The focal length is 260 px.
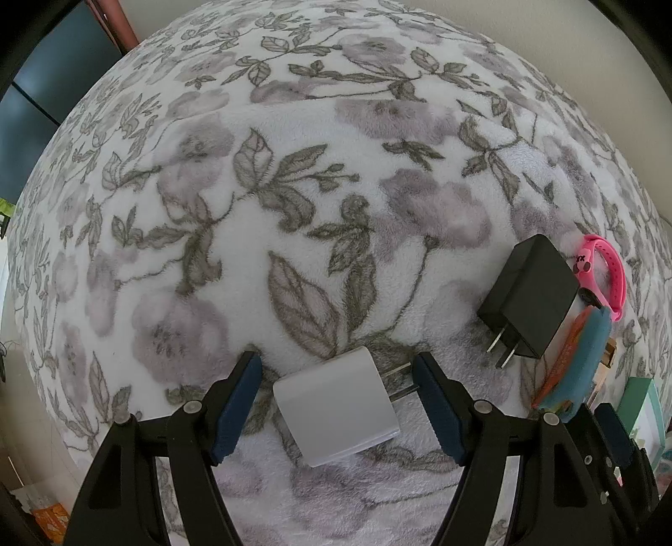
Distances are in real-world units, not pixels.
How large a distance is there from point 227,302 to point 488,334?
0.461 ft

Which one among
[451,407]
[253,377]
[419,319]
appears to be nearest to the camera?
[451,407]

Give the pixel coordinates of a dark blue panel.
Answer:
(38, 80)

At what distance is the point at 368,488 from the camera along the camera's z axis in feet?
0.36

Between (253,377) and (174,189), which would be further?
(174,189)

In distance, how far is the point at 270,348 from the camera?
4.83 inches

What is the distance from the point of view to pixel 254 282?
128mm

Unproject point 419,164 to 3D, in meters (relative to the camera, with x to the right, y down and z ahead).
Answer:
(0.051, -0.075, 0.136)

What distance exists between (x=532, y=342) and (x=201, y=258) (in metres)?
0.18

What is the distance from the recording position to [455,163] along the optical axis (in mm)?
136

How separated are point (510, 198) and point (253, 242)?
0.524ft

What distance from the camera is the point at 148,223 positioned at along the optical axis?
0.445 ft

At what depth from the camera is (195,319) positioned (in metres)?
0.13

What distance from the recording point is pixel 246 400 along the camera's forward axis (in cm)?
9.1

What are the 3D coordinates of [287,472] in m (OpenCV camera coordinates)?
(-0.026, 0.099, 0.112)

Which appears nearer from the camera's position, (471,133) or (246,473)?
(246,473)

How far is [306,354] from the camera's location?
0.12 m

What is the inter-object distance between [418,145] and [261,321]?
0.14m
